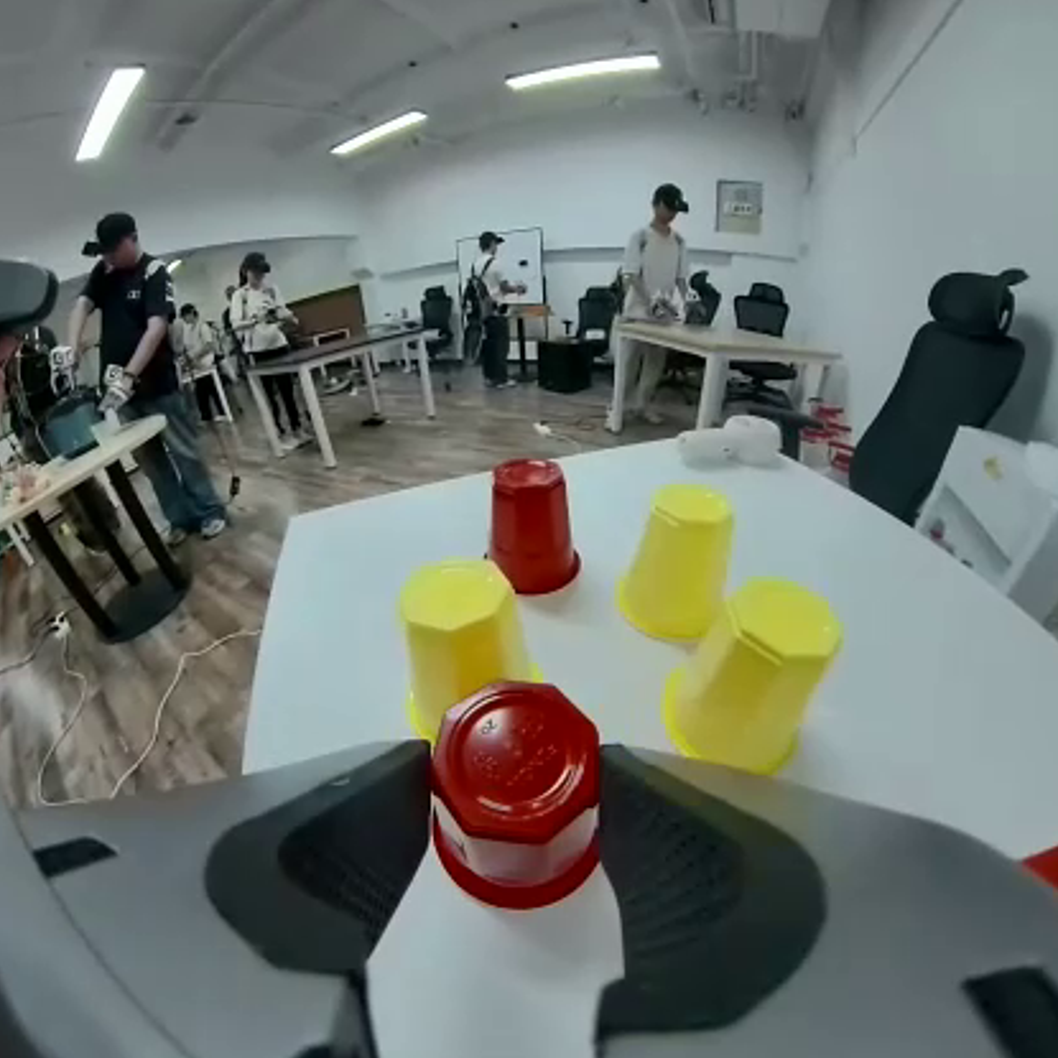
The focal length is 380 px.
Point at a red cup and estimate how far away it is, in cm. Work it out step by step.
Pixel: (531, 536)
Edges: (516, 463), (540, 593)
Size in pixels = sqrt((540 - 516)^2 + (593 - 463)^2) = 132 px
True size: about 8.9 cm
Distance = focal length * true size / size in pixels = 380 * 8.9 / 132 = 25.6 cm
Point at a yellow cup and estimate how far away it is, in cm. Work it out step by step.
Pixel: (671, 585)
Edges: (640, 546), (723, 580)
Size in pixels = sqrt((723 - 640)^2 + (580 - 546)^2) = 90 px
True size: about 5.2 cm
Distance = focal length * true size / size in pixels = 380 * 5.2 / 90 = 22.0 cm
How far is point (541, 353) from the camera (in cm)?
364.2
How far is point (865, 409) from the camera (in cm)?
140.4
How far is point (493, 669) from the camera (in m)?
0.158
